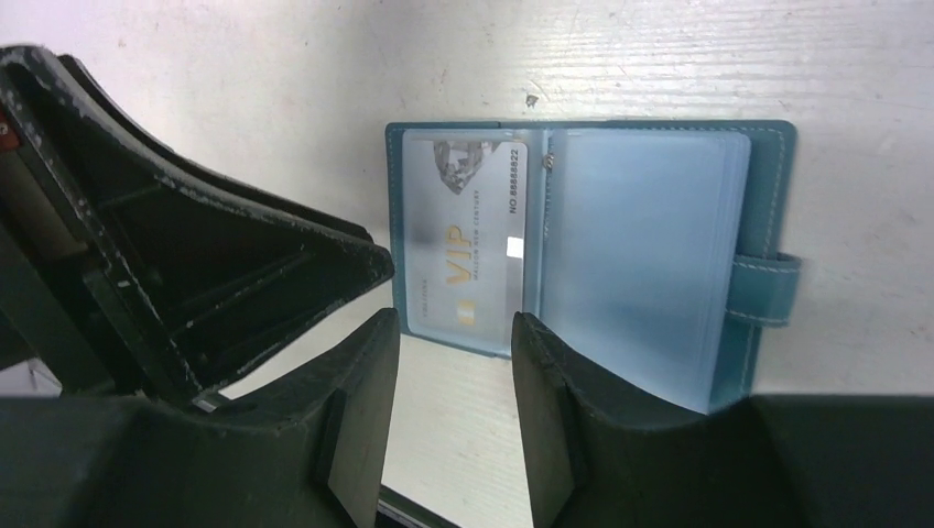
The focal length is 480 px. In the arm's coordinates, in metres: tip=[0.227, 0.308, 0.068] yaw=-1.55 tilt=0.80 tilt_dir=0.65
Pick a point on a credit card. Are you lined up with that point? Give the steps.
Credit card: at (465, 173)
Where the gripper would land, going straight down: (524, 278)
Offset right in the picture ≈ -0.029 m
Offset up in the picture ≈ 0.041 m
Picture right, in the arm's axes = (cos(yaw), sin(yaw)) = (cos(-1.55), sin(-1.55)) = (0.021, -1.000)
Picture up, in the arm's axes = (-sin(yaw), cos(yaw)) = (1.000, 0.021)
Move = offset right × picture right + offset up × picture up = -0.029 × (0.021, -1.000) + 0.041 × (1.000, 0.021) = (0.040, 0.030) m
New position = tip + move = (0.227, 0.308) + (0.040, 0.030) = (0.267, 0.338) m
Length of the move = √(0.040² + 0.030²) = 0.050 m
Lined up (within 0.02 m)? 0.050 ≥ 0.02, so no
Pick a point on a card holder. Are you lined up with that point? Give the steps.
Card holder: at (653, 275)
Where the gripper would land, going straight down: (524, 278)
Offset right in the picture ≈ 0.051 m
Offset up in the picture ≈ 0.011 m
Picture right, in the arm's axes = (cos(yaw), sin(yaw)) = (cos(-1.55), sin(-1.55)) = (0.021, -1.000)
Picture up, in the arm's axes = (-sin(yaw), cos(yaw)) = (1.000, 0.021)
Move = offset right × picture right + offset up × picture up = 0.051 × (0.021, -1.000) + 0.011 × (1.000, 0.021) = (0.012, -0.051) m
New position = tip + move = (0.227, 0.308) + (0.012, -0.051) = (0.239, 0.257) m
Length of the move = √(0.012² + (-0.051)²) = 0.052 m
Lined up (within 0.02 m)? 0.052 ≥ 0.02, so no
